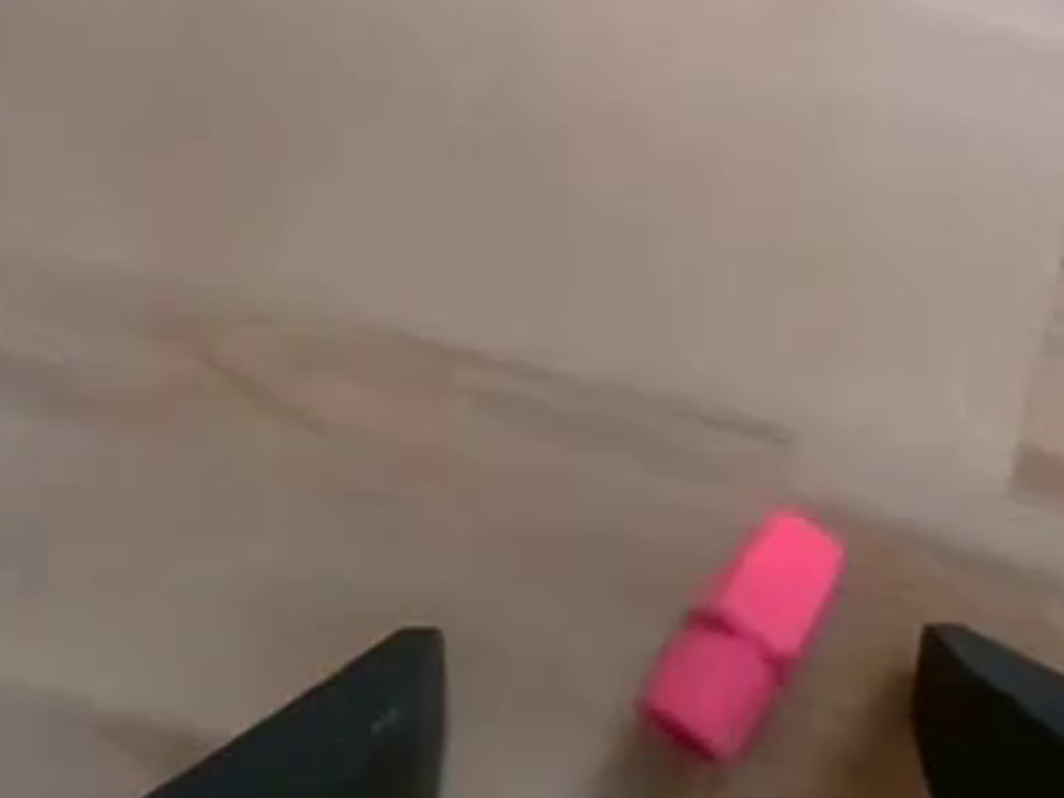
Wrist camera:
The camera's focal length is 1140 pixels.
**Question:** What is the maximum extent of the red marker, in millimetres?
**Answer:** 24 mm

